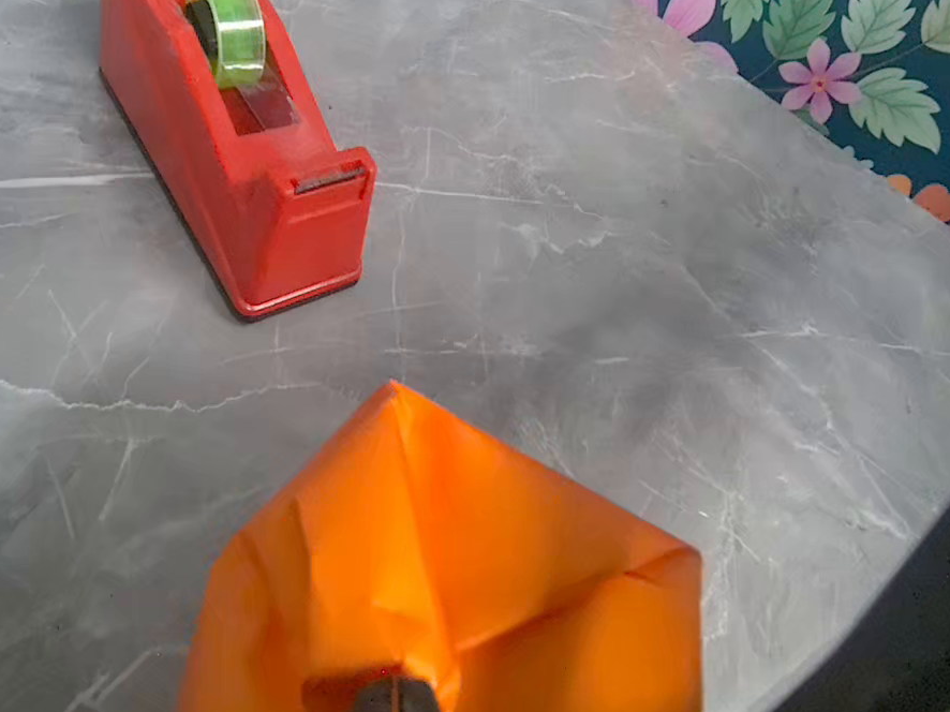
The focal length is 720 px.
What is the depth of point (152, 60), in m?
0.295
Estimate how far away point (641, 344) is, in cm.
36.3
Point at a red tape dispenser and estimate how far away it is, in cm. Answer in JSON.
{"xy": [201, 68], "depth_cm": 28.2}
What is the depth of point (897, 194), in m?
0.530
